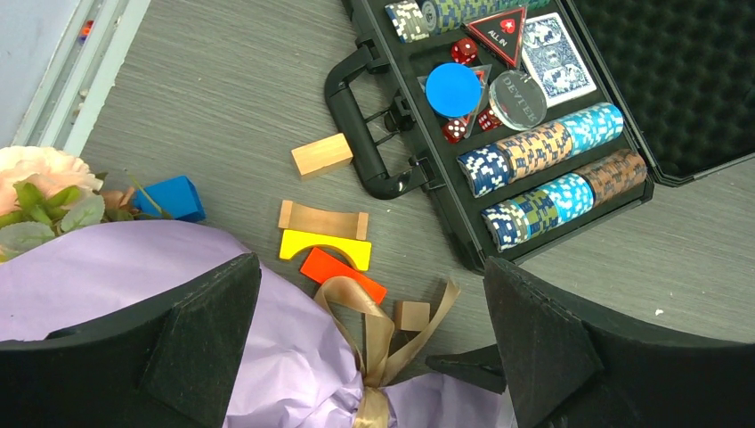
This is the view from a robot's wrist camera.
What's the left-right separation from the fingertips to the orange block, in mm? 43 millimetres left
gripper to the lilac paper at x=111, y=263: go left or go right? left
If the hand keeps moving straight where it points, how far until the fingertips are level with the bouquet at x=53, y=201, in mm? 86 millimetres
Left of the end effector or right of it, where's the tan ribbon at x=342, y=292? left
